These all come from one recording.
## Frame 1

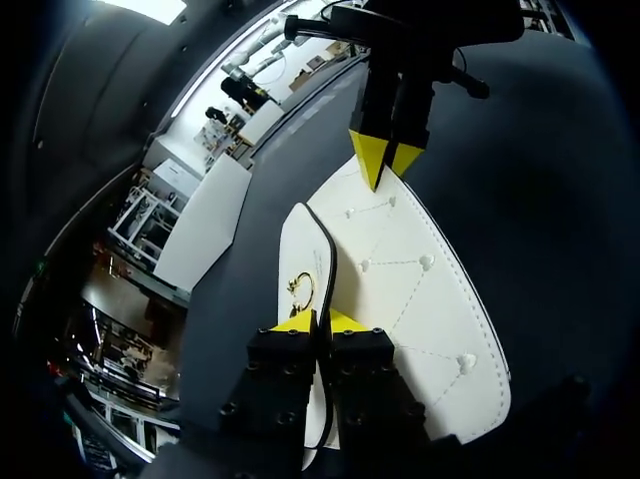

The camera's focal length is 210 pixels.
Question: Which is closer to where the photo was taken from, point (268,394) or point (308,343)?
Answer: point (268,394)

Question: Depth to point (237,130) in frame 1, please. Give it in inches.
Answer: 179.9 inches

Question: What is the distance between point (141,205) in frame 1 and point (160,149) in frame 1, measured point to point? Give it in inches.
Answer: 78.7 inches

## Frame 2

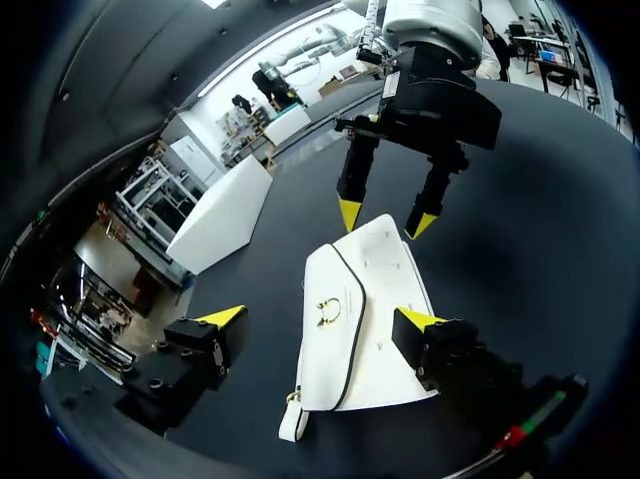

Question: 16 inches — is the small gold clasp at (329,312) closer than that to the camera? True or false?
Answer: true

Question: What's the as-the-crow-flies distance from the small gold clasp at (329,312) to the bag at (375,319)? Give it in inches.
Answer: 2.0 inches

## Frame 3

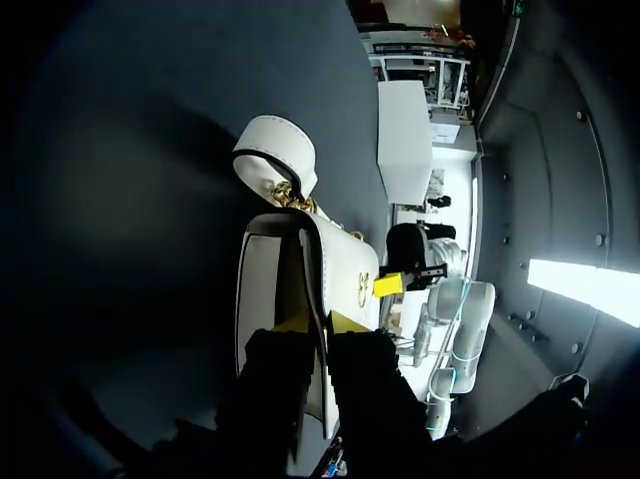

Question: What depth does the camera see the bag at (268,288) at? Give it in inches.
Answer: 4.5 inches

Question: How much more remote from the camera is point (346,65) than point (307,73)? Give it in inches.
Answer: 3.8 inches

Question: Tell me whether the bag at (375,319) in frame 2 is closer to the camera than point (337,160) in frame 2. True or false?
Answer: true

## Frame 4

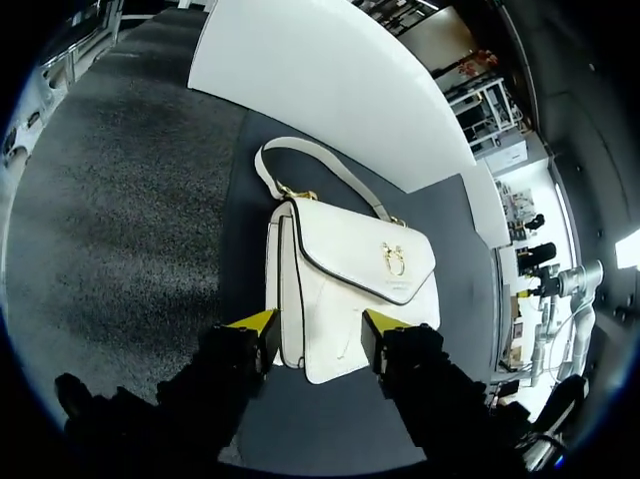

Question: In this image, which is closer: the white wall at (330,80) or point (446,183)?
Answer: the white wall at (330,80)

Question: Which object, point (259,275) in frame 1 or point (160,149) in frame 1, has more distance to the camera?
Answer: point (160,149) in frame 1

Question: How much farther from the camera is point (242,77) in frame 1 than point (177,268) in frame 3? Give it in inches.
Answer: 43.6 inches

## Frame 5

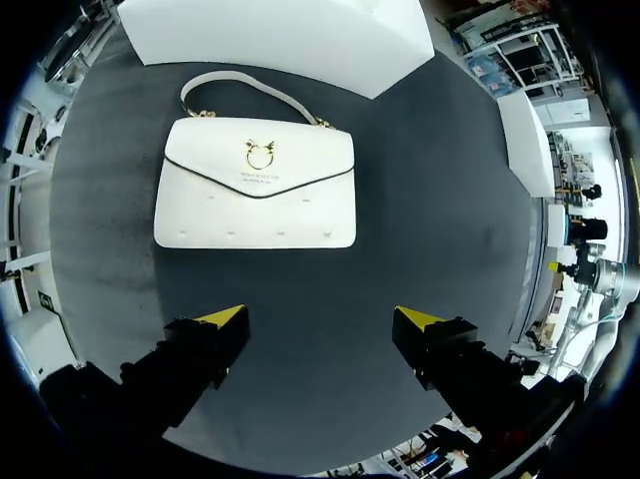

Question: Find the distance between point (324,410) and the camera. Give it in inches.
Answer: 11.9 inches

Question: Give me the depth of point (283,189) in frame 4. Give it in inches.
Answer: 7.9 inches

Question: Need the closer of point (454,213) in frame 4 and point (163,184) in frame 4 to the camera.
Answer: point (163,184) in frame 4

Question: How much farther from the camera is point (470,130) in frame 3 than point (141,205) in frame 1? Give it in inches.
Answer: 39.4 inches

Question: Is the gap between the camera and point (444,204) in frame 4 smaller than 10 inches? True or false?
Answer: false

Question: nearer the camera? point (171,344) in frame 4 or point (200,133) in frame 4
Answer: point (171,344) in frame 4

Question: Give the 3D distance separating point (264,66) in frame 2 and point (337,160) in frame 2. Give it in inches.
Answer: 51.8 inches

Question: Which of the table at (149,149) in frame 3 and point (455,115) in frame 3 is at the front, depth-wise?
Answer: the table at (149,149) in frame 3

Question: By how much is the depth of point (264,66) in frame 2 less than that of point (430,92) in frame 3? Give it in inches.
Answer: 60.4 inches

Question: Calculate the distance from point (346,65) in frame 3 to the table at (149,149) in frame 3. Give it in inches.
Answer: 13.1 inches

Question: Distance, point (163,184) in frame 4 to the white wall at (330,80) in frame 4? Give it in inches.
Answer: 7.0 inches

